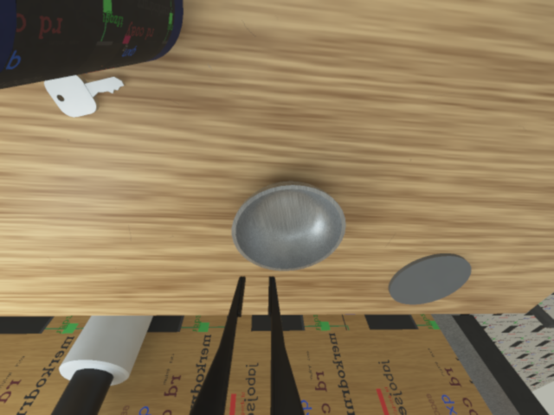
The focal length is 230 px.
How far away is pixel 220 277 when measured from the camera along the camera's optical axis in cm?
25.0

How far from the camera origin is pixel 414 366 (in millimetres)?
434

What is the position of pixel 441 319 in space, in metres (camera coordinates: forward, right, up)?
(1.587, 1.135, -0.771)

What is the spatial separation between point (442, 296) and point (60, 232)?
41.5 centimetres

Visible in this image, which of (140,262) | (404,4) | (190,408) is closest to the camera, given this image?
(404,4)

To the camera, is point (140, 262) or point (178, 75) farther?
point (140, 262)

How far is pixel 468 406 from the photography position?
0.390m

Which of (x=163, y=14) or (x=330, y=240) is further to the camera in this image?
(x=330, y=240)

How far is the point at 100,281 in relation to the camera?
0.244 meters

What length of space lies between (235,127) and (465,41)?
147mm

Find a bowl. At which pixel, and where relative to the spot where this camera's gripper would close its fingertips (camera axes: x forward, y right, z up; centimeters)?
(288,226), offset (5.4, 2.4, 2.9)

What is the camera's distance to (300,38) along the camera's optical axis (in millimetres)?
131

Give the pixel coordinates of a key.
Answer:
(80, 93)

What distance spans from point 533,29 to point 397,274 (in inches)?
8.59

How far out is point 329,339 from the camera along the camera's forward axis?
1.513 feet

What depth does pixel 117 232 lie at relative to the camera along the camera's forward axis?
0.206 metres

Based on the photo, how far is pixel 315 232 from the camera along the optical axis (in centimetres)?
20.6

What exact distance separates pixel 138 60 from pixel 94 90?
0.056 m

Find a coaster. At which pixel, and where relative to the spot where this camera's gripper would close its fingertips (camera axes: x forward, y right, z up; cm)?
[429,278], offset (11.2, 18.8, -3.5)

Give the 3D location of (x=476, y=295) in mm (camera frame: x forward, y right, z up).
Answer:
(298, 257, -113)
